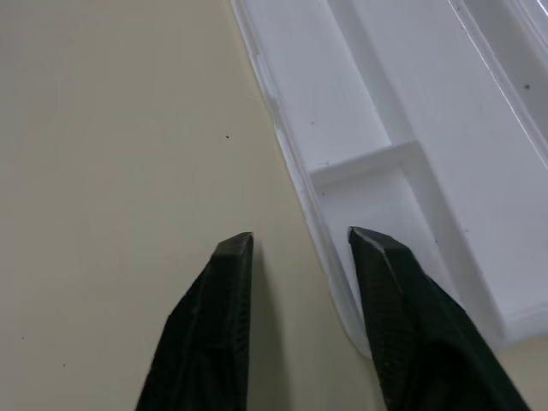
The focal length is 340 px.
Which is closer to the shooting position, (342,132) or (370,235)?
(370,235)

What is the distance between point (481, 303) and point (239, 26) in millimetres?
120

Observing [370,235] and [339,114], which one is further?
[339,114]

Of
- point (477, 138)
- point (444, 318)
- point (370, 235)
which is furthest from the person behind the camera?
point (477, 138)

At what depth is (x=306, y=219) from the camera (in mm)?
104

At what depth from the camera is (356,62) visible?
0.116 meters

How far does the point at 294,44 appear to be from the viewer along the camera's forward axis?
119mm

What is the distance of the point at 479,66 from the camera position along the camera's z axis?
112 mm

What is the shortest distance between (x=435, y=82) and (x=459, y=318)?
0.264ft

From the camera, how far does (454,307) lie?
0.211 feet

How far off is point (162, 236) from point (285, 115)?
0.184ft

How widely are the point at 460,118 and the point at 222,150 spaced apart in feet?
0.254

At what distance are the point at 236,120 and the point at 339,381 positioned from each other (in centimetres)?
8.5

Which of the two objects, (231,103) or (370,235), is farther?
(231,103)

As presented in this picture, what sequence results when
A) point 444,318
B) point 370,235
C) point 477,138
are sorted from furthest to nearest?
point 477,138 → point 370,235 → point 444,318

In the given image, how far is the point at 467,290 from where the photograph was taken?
0.095 meters

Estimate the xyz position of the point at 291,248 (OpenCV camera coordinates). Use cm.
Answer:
(0.6, 1.3, 10.1)

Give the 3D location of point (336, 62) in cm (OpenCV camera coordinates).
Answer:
(2.3, -5.0, 11.6)

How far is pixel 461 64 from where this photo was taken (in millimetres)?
112

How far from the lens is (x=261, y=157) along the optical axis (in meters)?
0.110

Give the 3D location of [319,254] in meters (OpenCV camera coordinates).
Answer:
(0.015, 0.015, 0.101)

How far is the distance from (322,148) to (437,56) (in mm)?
51

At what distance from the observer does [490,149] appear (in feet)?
0.344
